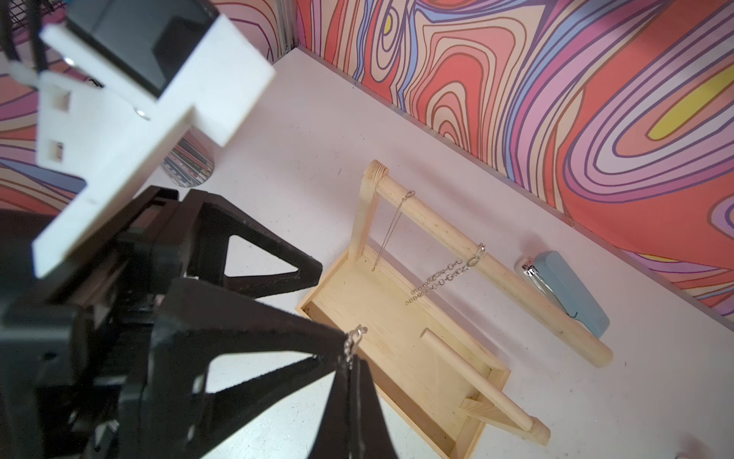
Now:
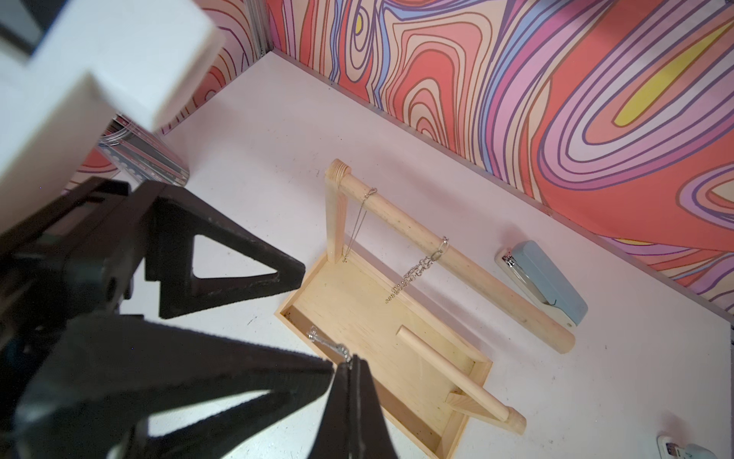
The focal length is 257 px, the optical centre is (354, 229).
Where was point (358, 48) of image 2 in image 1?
[385, 48]
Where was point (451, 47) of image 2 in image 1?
[482, 51]
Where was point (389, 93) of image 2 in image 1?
[413, 95]
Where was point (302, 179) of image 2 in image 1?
[324, 176]
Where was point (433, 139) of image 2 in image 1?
[455, 143]
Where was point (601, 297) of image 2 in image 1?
[622, 312]
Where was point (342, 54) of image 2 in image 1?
[368, 53]
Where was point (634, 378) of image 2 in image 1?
[654, 397]
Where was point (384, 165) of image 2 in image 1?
[406, 167]
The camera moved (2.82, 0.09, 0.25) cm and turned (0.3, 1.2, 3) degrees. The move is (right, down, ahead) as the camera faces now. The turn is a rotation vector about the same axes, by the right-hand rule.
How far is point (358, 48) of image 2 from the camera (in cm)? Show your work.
In image 1: (385, 48)
Lens distortion: small, but non-square pixels can throw off triangulation
Depth: about 56.0 cm
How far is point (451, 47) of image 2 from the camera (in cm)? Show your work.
In image 1: (482, 51)
Lens distortion: small, but non-square pixels can throw off triangulation
Depth: about 45.8 cm
